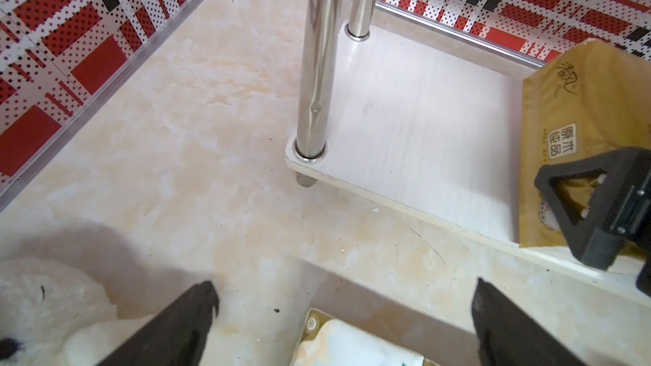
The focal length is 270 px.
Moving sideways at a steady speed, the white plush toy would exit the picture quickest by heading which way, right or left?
Left.

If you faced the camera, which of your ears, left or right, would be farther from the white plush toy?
Left.

